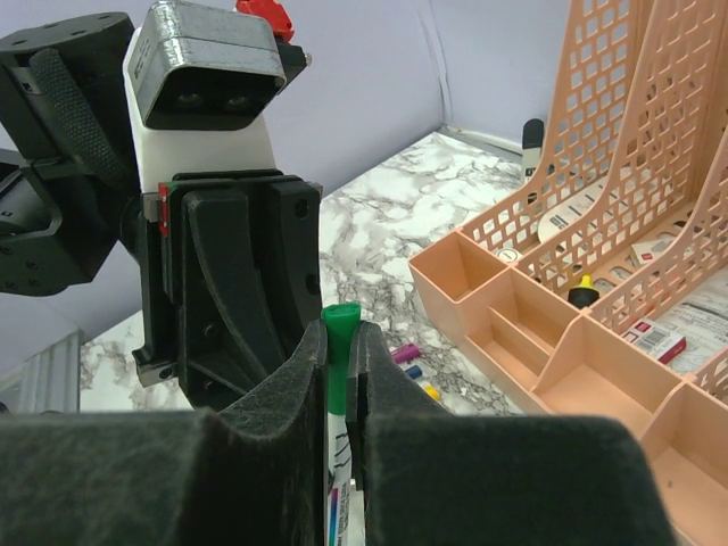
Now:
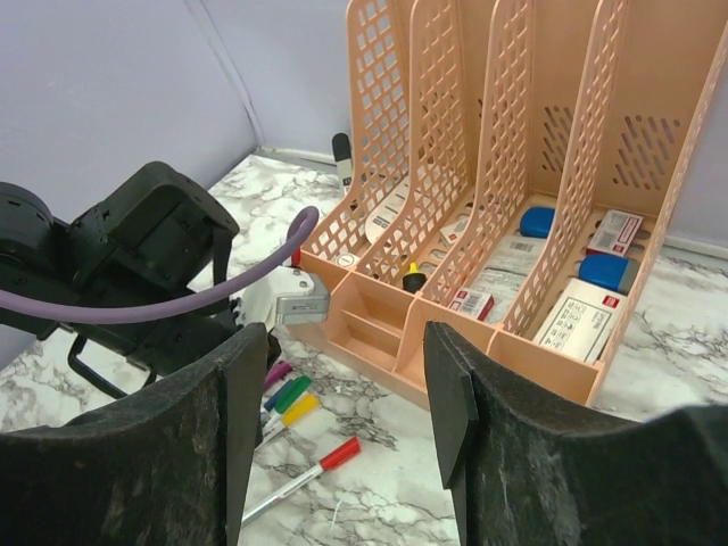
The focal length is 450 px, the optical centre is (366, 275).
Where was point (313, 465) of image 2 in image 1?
hidden
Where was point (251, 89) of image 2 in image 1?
[451, 64]
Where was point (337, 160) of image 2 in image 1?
[524, 149]
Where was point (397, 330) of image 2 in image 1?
[548, 346]
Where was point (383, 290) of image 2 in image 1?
[543, 297]
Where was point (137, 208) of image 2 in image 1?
moved
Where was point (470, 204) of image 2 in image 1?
[681, 222]
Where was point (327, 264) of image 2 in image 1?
[485, 254]
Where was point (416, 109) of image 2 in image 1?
[639, 92]
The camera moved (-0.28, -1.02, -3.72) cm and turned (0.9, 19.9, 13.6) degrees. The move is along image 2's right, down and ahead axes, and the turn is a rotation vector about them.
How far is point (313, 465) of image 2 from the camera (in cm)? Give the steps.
In image 1: hidden, so can't triangulate
Depth ≈ 42.7 cm
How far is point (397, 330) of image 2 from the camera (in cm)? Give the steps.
In image 1: (548, 346)
Lens distortion: small
With the camera's turn undone = (548, 346) rotated by (-0.9, -19.9, -13.6) degrees = (395, 324)
Shift in y = 324 − 330 = -6 px, too small to triangulate
Depth ≈ 48.5 cm
